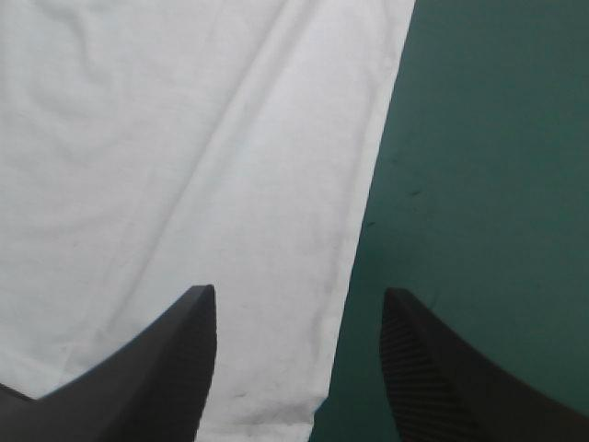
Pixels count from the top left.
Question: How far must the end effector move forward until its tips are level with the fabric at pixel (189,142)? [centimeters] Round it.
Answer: 17cm

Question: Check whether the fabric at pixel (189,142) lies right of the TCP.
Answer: no

